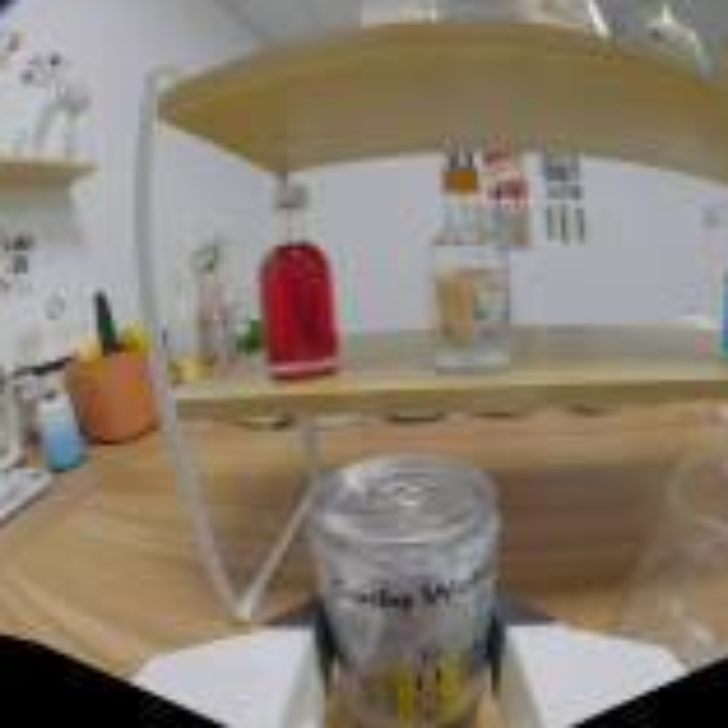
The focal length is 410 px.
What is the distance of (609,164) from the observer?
1.619 m

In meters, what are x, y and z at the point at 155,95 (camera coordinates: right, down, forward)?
(-0.114, -0.145, 0.155)

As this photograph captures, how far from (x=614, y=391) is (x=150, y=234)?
22.5cm

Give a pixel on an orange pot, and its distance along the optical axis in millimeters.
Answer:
(113,391), 577 millimeters

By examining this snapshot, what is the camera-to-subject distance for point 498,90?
18.3 centimetres

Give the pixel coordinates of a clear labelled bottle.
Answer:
(470, 285)

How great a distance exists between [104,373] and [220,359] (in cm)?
20.7

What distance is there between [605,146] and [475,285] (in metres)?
0.219

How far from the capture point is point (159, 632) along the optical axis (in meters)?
0.207

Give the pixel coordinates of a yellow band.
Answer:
(424,697)

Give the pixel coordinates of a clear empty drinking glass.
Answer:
(721,554)

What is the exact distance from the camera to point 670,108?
0.491 feet

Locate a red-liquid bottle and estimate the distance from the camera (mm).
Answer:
(299, 289), 191 mm

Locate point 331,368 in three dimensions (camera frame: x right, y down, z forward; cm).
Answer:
(-1.7, 0.2, 20.8)

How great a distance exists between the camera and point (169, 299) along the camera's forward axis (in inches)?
50.60

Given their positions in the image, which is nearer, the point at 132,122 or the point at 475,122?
the point at 475,122

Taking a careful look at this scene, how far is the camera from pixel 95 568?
27.3 cm

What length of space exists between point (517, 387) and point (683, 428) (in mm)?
476

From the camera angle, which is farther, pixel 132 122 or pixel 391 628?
pixel 132 122

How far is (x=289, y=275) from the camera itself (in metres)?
0.190

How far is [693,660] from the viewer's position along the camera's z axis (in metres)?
0.070

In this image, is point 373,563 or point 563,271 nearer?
point 373,563
